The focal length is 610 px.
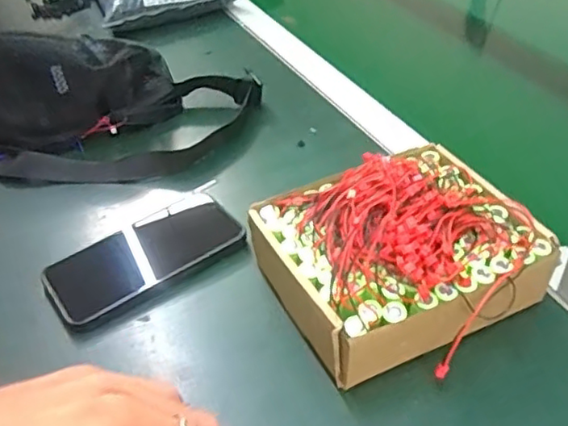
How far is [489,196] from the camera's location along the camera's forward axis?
41.9 centimetres

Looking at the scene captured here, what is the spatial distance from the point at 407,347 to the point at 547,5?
3.702 ft

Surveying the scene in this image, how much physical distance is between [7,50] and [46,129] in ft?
0.264

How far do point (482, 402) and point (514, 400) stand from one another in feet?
0.063

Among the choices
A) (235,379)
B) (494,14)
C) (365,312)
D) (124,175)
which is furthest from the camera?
(494,14)

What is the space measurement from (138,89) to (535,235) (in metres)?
0.399

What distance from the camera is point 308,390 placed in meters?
0.385

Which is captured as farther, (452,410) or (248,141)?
(248,141)

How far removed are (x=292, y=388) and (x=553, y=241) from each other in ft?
0.625

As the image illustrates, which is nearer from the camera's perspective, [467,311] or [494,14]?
[467,311]

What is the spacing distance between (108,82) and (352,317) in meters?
0.362

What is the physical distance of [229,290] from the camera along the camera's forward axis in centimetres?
44.5

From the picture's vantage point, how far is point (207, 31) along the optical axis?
2.615 feet

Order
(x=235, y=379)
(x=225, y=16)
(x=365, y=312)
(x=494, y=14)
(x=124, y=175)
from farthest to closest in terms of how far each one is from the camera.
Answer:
(x=494, y=14) > (x=225, y=16) > (x=124, y=175) > (x=235, y=379) > (x=365, y=312)

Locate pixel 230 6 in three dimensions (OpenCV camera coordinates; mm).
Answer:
(-72, -277, 820)

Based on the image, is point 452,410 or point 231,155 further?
point 231,155

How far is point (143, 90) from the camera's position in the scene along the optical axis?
0.614 meters

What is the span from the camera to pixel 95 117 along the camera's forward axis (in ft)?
1.952

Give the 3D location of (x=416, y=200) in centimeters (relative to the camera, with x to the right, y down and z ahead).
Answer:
(8.7, -0.8, 40.4)

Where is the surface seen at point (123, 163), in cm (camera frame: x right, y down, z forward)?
(-14.9, -4.6, 56.9)

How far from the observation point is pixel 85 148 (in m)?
0.604

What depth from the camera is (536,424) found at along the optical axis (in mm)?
353

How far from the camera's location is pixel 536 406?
0.361m
